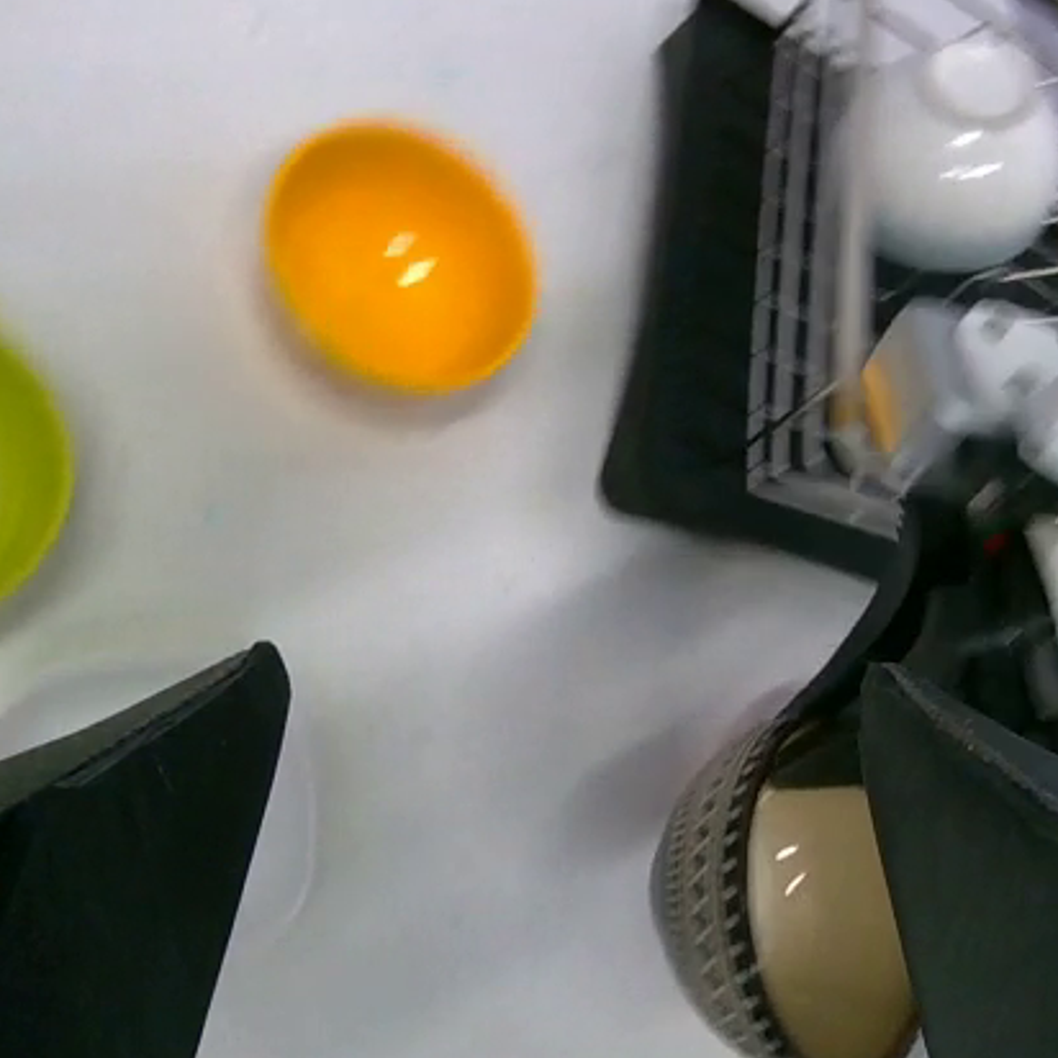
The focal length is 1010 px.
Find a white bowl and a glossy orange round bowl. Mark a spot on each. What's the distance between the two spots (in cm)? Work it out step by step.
White bowl: pixel (964, 163), depth: about 46.6 cm
Glossy orange round bowl: pixel (399, 258), depth: about 42.7 cm
Difference across the image: about 26.1 cm
Depth difference = 46.6 - 42.7 = 3.9 cm
Total distance = sqrt(difference across the image^2 + depth difference^2) = sqrt(26.1^2 + 3.9^2) = 26.4 cm
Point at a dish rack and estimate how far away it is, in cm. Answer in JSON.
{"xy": [743, 440], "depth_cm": 48.8}
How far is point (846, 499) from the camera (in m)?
0.458
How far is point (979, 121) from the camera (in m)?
0.461
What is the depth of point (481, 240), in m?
0.426
